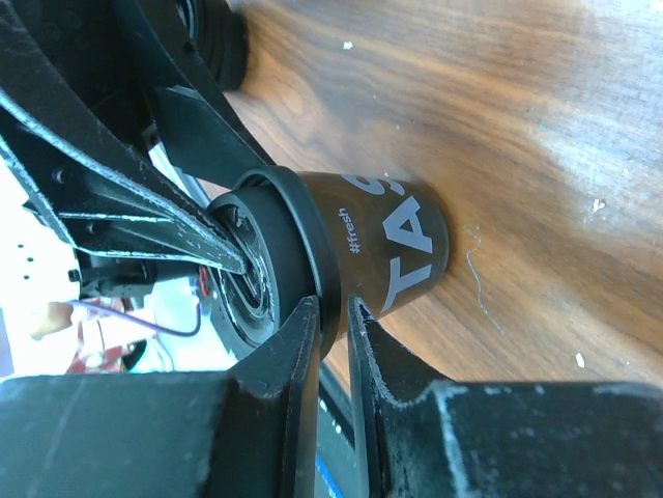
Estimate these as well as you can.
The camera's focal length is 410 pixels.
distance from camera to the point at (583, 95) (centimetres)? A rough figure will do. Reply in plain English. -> It's roughly 15 cm from the lens.
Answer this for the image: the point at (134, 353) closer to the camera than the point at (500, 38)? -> no
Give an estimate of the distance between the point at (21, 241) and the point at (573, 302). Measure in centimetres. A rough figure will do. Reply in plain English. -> Around 47 cm.
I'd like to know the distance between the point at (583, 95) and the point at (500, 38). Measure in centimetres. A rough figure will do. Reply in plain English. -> Best guess: 4 cm.
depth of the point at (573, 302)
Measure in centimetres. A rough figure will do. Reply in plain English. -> Roughly 17 cm from the viewpoint.
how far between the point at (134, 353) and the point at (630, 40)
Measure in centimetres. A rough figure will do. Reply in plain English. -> Roughly 124 cm.
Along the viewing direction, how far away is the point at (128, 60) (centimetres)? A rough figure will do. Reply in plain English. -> Maybe 18 cm.
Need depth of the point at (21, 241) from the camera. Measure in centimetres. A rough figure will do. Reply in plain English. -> About 40 cm from the camera.
